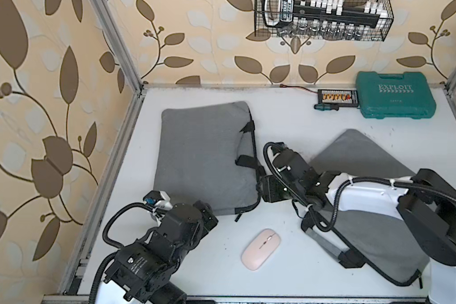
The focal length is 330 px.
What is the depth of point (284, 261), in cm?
84.1
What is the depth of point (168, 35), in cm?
110.1
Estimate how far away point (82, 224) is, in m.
0.943
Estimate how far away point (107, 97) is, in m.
1.080
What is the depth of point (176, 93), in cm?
123.3
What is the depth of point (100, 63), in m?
1.040
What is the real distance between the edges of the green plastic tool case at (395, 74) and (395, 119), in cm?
19.2
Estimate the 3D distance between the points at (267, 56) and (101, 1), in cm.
54.2
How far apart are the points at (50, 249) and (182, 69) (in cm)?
68.1
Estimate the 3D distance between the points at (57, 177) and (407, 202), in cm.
83.1
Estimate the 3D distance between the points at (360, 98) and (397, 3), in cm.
33.0
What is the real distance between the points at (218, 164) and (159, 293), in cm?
38.5
